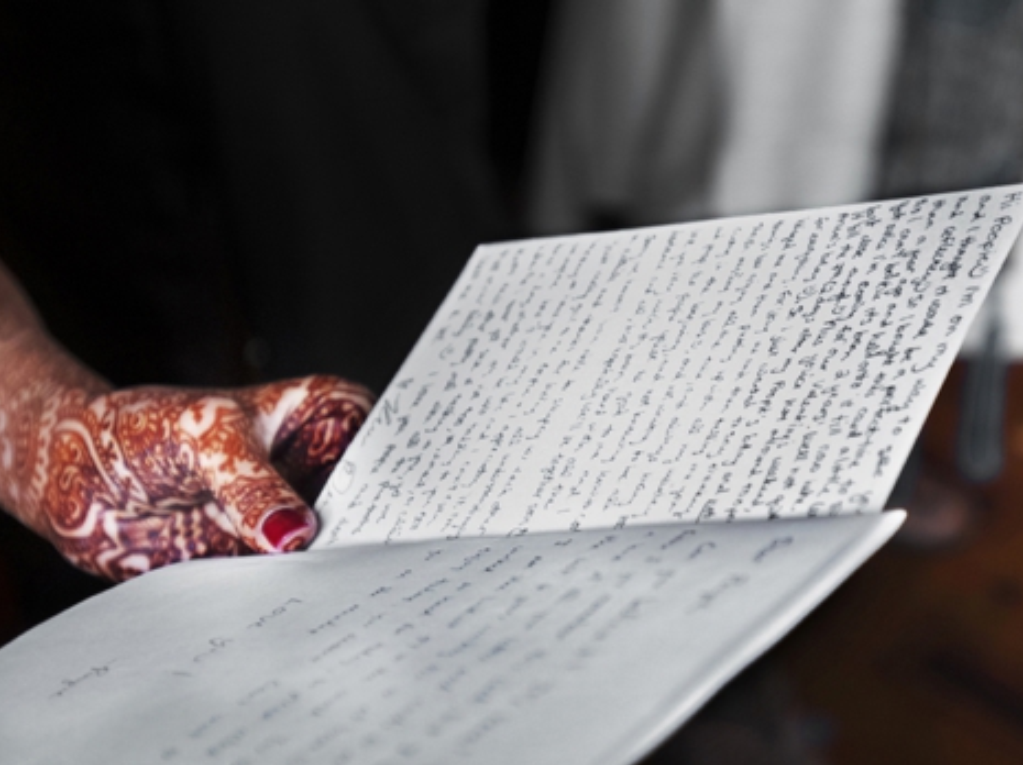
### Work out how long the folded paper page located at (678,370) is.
The maximum extent of the folded paper page located at (678,370) is roughly 19.0 cm.

